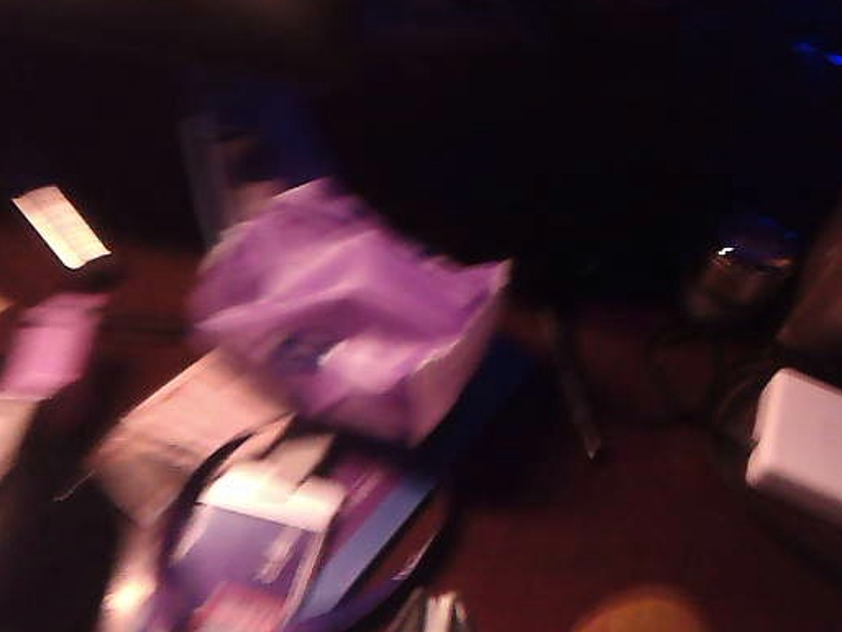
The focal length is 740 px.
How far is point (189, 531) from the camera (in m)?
0.350
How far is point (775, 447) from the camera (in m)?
0.433
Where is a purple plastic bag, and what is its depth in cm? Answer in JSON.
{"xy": [373, 329], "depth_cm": 36.3}
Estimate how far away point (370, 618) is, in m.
0.352
